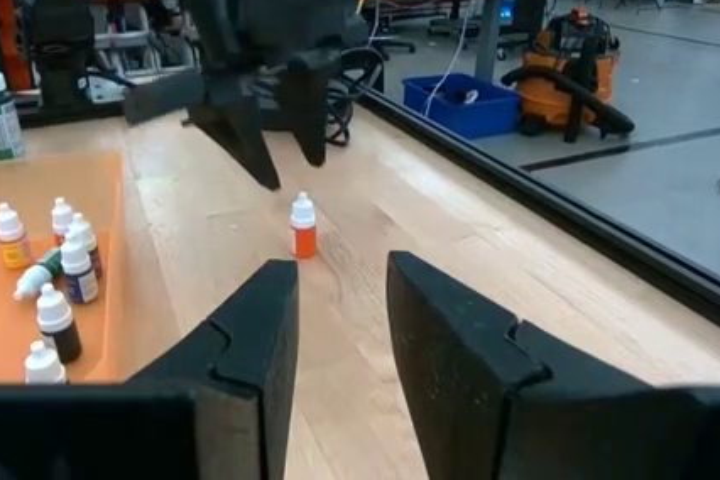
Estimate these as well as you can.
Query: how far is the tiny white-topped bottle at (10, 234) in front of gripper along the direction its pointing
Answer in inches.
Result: 10 inches.
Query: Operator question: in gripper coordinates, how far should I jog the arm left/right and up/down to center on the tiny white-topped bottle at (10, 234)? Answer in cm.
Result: Left: 21 centimeters, down: 11 centimeters.
